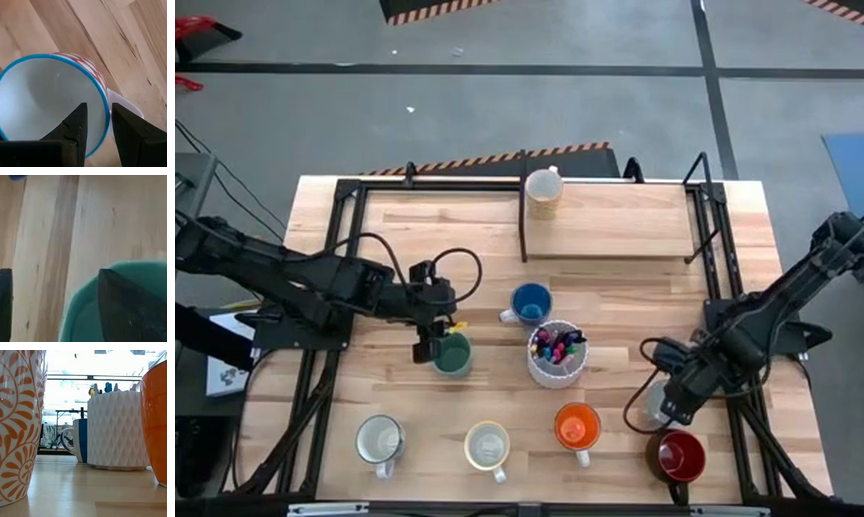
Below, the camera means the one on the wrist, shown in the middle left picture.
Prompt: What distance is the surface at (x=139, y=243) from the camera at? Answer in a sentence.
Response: Its depth is about 11.2 inches.

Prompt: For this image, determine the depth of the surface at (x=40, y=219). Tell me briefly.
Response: 11.0 inches, roughly.

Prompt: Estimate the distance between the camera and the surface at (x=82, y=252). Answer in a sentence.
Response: The surface at (x=82, y=252) sits about 11.0 inches away.

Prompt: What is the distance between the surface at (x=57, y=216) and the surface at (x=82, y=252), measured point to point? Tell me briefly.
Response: Just about 1.4 inches.

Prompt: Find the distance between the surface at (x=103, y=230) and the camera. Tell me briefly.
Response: Roughly 11.2 inches.

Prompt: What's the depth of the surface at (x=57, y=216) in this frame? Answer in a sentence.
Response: That's 11.1 inches.

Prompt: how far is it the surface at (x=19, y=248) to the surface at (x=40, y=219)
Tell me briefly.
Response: approx 1.2 inches

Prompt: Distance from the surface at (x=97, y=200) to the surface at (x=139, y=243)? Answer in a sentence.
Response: My estimate is 1.9 inches.

